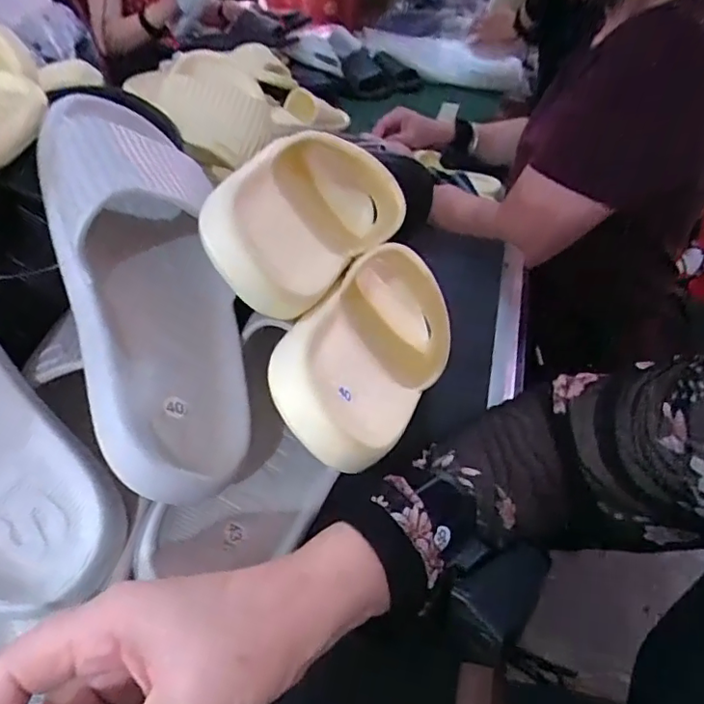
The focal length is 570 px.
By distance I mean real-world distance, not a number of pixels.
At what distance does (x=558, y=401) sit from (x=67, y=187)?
299mm

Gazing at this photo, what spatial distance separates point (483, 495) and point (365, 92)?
146.3 centimetres

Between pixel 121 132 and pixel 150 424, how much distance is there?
0.575 feet

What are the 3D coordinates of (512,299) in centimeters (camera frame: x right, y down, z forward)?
(15.4, -5.0, 54.5)

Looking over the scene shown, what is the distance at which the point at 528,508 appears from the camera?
0.34 m

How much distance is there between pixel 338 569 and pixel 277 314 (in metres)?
0.14

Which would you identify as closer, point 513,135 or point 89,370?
point 89,370

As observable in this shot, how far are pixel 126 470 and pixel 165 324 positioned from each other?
0.09 metres

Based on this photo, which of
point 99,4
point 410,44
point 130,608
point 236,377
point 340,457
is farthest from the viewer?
point 99,4

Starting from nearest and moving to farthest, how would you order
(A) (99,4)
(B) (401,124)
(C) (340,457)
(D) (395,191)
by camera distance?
(C) (340,457) → (D) (395,191) → (B) (401,124) → (A) (99,4)

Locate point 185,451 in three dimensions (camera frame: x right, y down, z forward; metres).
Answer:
(-0.085, 0.051, 0.290)

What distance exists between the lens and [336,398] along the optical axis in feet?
0.99

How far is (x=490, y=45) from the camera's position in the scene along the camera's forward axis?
1535 mm

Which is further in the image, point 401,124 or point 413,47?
point 413,47

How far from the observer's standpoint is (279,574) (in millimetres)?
237

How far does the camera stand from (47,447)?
30.0 cm

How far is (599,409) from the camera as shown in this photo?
0.32 m

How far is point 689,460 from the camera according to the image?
0.27 metres

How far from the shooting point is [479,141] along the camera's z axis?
3.559 ft

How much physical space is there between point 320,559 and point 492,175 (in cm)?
92.5

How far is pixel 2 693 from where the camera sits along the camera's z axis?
196mm

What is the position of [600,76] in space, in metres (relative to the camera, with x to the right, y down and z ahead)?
(0.323, -0.358, 0.738)

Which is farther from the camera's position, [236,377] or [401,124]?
[401,124]
